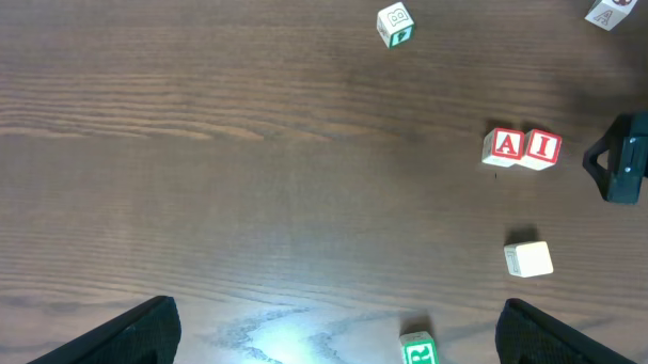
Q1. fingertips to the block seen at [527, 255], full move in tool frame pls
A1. right by 18.4 cm, down by 12.6 cm, forward by 19.8 cm

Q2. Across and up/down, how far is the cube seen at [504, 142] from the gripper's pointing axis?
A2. right by 16.9 cm, down by 3.5 cm

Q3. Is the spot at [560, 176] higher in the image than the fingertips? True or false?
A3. true

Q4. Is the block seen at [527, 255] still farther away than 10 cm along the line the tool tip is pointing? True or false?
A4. true

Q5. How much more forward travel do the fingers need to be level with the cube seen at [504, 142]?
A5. 26.1 cm

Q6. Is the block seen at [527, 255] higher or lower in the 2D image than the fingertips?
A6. higher

